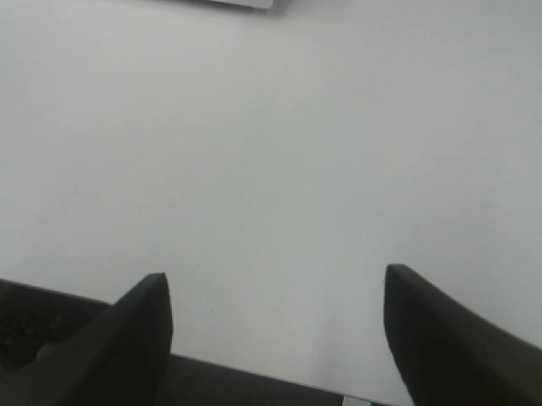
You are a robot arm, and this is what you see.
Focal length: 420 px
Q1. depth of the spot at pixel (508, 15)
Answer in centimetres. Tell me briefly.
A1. Relative to the camera, the spot at pixel (508, 15) sits at a depth of 46.8 cm.

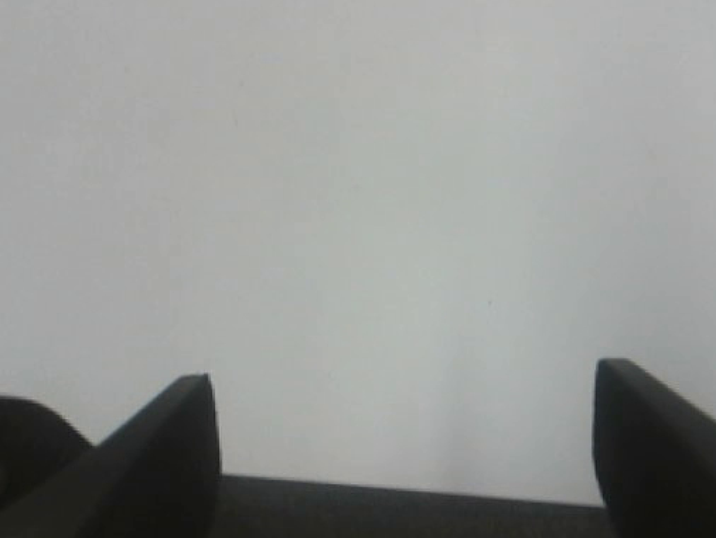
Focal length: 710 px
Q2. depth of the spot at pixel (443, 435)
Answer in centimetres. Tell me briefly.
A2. Relative to the camera, the spot at pixel (443, 435) sits at a depth of 32.5 cm.

